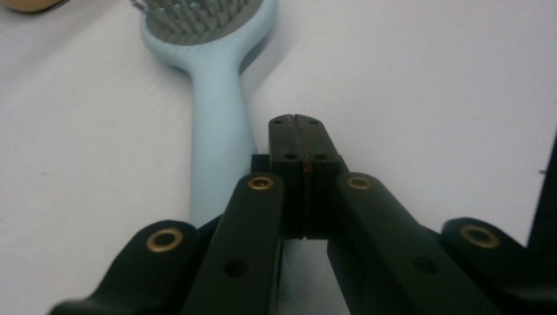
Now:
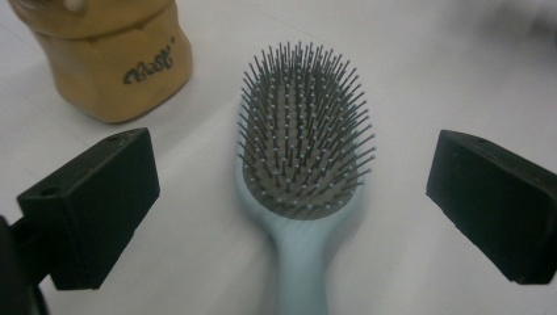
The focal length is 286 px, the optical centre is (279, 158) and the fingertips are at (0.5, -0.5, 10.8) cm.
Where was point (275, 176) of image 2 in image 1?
[172, 11]
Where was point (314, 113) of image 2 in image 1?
out of view
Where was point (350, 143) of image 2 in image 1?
out of view
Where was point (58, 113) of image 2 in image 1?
out of view
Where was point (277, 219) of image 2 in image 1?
[180, 49]
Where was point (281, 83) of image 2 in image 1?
out of view
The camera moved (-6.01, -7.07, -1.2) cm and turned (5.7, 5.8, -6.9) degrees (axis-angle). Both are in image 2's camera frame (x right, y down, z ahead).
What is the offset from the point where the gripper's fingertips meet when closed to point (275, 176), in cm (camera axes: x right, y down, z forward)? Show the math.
Same point in image 1: (172, 11)
Lens distortion: small
Corrected for the turn = (172, 11) rotated by (-5.7, -5.8, 6.9) degrees = (161, 27)
Parallax in y = 27 - 176 = -149 px
Pixels from centre = 27 - 158 = -131 px
Depth = (focal length * move down - pixels from centre * move ahead) / parallax = (286 * (-7.07) - (-131) * (-1.2)) / (-149) = (-2022.02 - 157.2) / (-149) = -2179.22 / (-149) = 14.6 cm
Right of the camera = (x - centre x) * depth / focal length = (275 - 279) * 14.6 / 286 = -0.2 cm
Down from the camera = (y - centre y) * depth / focal length = (176 - 158) * 14.6 / 286 = 0.9 cm
Offset = (right, down, depth) - fingertips = (-0.2, 0.9, 14.6) - (0.5, -0.5, 10.8) = (-0.7, 1.4, 3.8) cm
Between the fingers? no
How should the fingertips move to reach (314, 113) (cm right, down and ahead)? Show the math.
Same point in image 1: out of view, so can't triangulate
Depth ≈ 15.5 cm
Right of the camera = (x - centre x) * depth / focal length = (314 - 279) * 15.5 / 286 = 1.9 cm
Down from the camera = (y - centre y) * depth / focal length = (113 - 158) * 15.5 / 286 = -2.4 cm
Offset = (right, down, depth) - fingertips = (1.9, -2.4, 15.5) - (0.5, -0.5, 10.8) = (1.4, -1.9, 4.7) cm
Between the fingers? no
